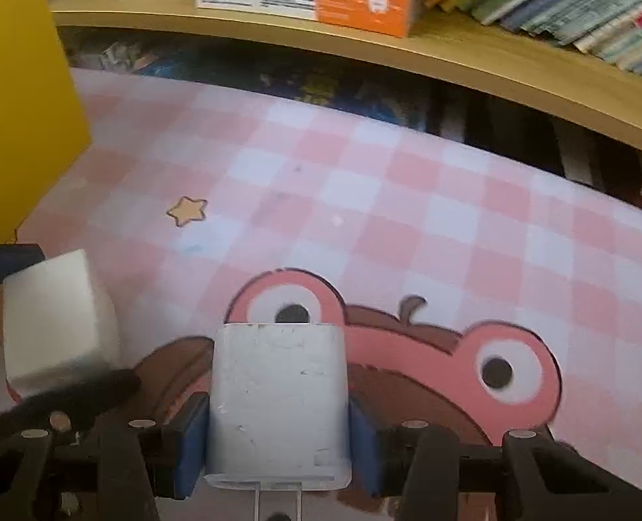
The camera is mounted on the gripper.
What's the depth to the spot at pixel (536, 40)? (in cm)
28.1 cm, roughly.
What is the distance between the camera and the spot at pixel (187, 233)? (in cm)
Maybe 22.6 cm.
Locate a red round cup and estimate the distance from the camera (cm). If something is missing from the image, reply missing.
missing
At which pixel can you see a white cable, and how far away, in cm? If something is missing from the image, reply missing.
missing
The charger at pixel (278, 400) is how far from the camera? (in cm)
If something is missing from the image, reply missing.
Roughly 12.9 cm from the viewpoint.
